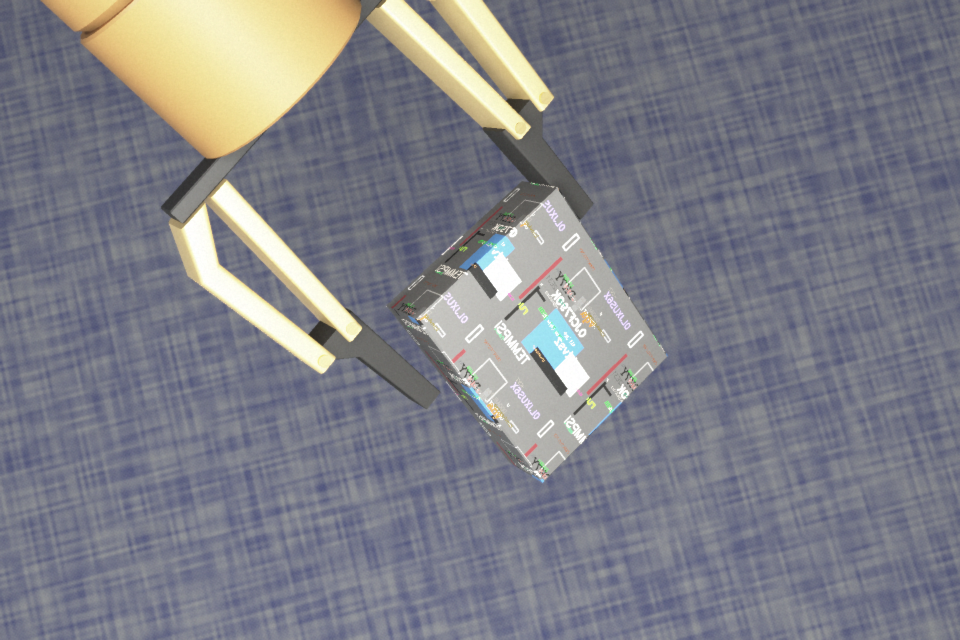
[request] camera to the box at x=530, y=328 distance pls
(in centimetres) Number only.
[reply] 43.8
[request] Less than 18 cm from the camera: is that where pixel x=487, y=103 is?
[reply] no
[request] Can you tell how far pixel x=285, y=270 is from the camera? (in centimetres) Number only.
[reply] 39.1
[request] Find the distance between pixel x=217, y=221 and the camera. (in centimetres) Number only.
[reply] 76.9
[request] Need the closer of pixel x=373, y=400 and pixel x=474, y=378 to the camera.
[reply] pixel x=474, y=378
[request] What's the camera's distance to pixel x=303, y=460? (in centimetres) Number only.
[reply] 74.8
[request] How much distance separates the camera from pixel x=246, y=194? (in centimetres) Number only.
[reply] 77.2
